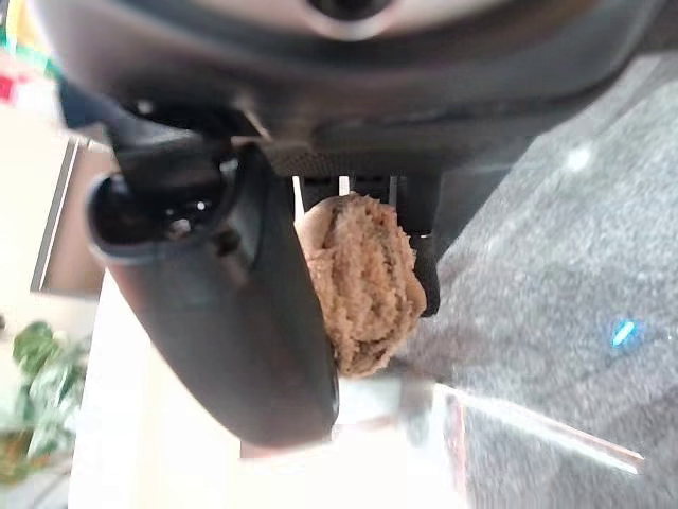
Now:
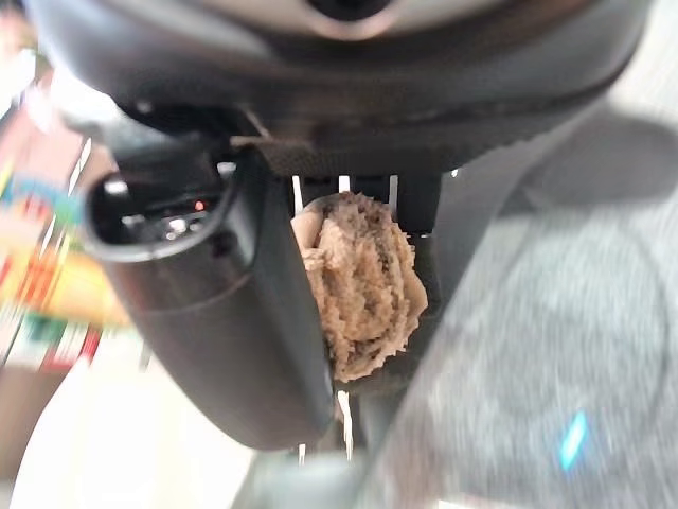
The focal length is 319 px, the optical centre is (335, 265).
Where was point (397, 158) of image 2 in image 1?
on the gripper
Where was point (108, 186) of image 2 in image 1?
on the gripper
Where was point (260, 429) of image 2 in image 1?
on the gripper
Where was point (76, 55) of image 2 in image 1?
on the gripper
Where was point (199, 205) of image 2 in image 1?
moved
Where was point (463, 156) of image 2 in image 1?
on the gripper
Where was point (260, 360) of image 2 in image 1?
on the gripper
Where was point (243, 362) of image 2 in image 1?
on the gripper
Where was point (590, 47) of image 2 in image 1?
on the gripper
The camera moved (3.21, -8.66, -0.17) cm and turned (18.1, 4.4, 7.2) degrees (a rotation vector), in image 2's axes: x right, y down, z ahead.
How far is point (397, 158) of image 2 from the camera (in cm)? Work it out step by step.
Match in image 1: it moves with the camera, so can't triangulate
Estimated depth: about 6.5 cm
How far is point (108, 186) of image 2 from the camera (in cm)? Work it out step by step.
Match in image 1: it moves with the camera, so can't triangulate
Estimated depth: about 5.6 cm
